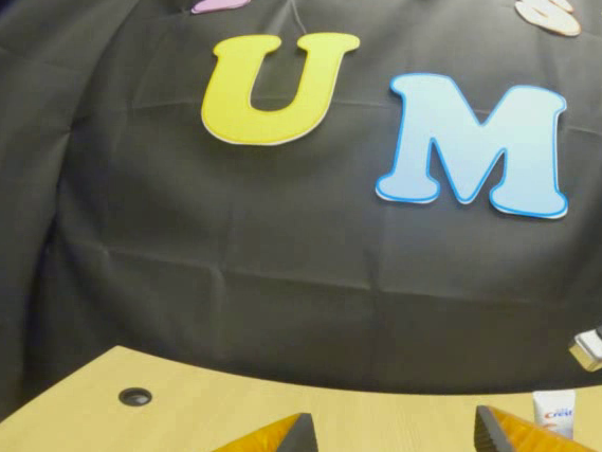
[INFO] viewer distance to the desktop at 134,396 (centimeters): 47.4
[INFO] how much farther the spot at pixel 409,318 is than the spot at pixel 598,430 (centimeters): 34.1
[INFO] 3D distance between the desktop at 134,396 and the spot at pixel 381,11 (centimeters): 113.4
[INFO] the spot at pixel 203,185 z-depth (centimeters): 76.9
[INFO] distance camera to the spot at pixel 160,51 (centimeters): 82.0
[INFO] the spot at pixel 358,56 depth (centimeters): 74.2
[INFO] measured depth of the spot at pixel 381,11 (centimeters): 74.4
